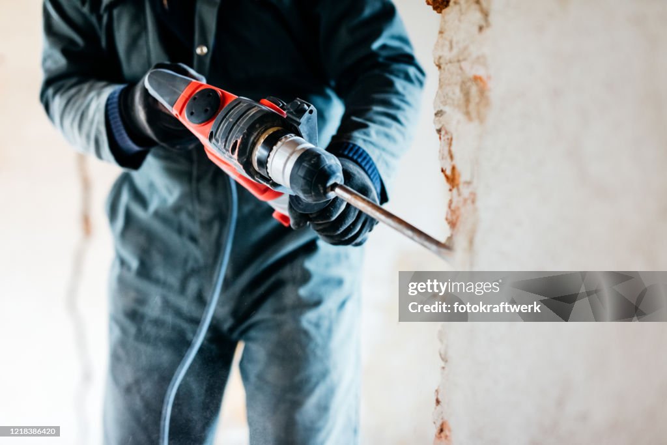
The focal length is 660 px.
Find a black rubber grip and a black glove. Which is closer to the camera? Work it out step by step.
Black rubber grip: at (315, 174), depth: about 68.7 cm
Black glove: at (340, 212), depth: about 78.6 cm
Depths: 68.7 < 78.6
Closer: black rubber grip
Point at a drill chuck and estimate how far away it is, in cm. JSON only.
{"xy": [298, 165], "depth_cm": 69.7}
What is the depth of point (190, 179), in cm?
98.9
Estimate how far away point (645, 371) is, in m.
0.797
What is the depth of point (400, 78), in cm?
92.4
